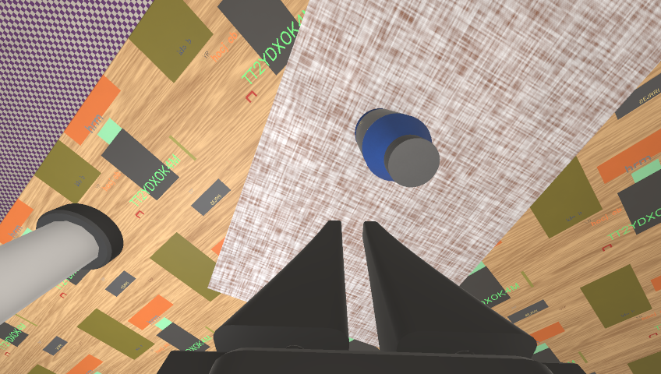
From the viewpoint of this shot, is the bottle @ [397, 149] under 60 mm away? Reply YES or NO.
NO.
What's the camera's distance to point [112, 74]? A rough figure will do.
About 234 mm.
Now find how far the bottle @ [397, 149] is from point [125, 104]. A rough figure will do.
About 288 mm.
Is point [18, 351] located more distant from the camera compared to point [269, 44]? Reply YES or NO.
YES.
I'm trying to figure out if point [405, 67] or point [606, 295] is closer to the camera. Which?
Point [405, 67].
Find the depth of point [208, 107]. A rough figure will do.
About 244 mm.
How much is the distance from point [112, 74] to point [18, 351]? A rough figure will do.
About 540 mm.
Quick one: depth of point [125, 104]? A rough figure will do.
About 245 mm.
